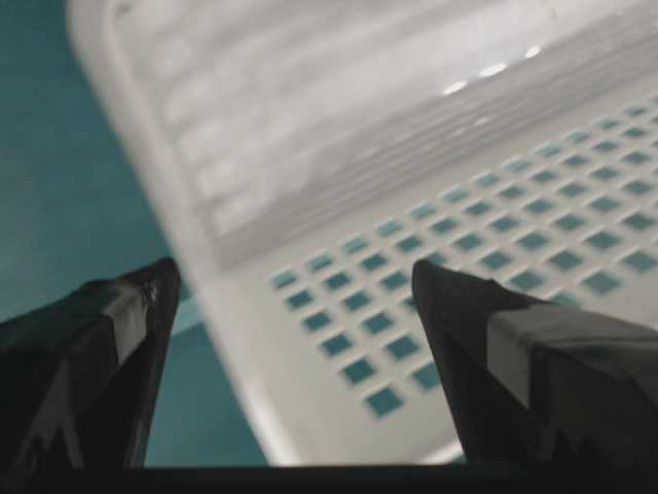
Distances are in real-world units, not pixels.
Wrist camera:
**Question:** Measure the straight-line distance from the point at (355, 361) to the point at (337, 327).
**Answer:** 1.4 centimeters

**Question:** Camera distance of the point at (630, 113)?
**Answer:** 28.1 centimeters

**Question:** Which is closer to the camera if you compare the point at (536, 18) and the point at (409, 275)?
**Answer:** The point at (409, 275)

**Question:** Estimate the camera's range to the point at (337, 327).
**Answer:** 21.9 centimeters

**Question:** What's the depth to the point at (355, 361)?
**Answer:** 21.0 centimeters

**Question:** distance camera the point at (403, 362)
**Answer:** 19.8 centimeters

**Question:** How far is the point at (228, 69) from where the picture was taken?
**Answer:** 23.3 centimeters

